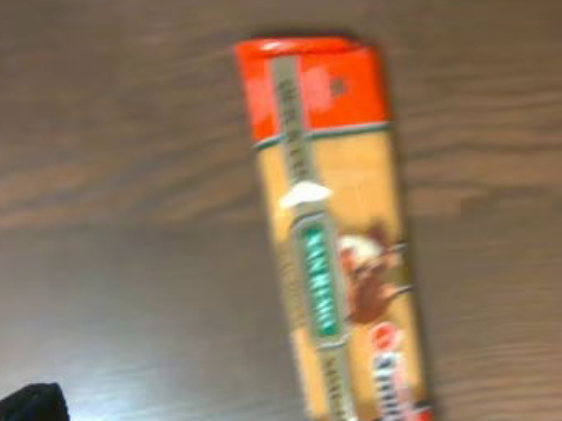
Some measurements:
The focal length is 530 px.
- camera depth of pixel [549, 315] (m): 0.359
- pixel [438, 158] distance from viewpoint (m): 0.366
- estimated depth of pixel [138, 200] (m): 0.366
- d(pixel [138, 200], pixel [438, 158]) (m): 0.206
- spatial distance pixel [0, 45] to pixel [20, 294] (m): 0.161
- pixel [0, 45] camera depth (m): 0.372
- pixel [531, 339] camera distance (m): 0.359
